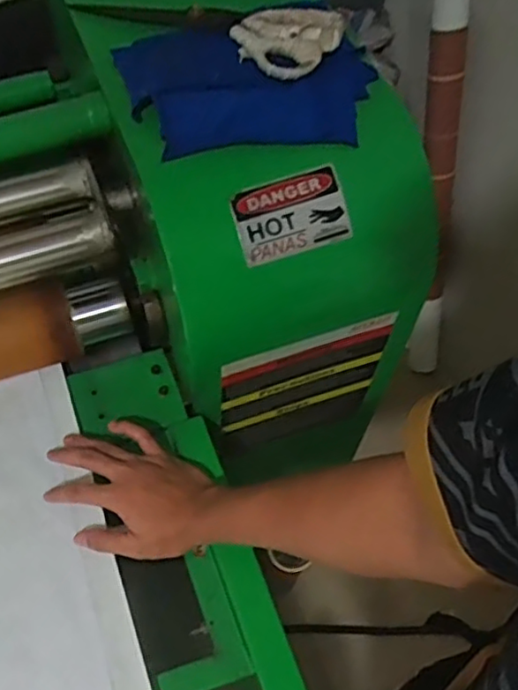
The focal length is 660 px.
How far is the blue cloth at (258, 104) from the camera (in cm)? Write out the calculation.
Endpoints: (129, 96), (377, 78)
True size: about 24.3 cm
Size in the image = sqrt((377 - 129)^2 + (96 - 78)^2) = 249 px
Depth = focal length * true size / size in the image = 660 * 24.3 / 249 = 64.4 cm
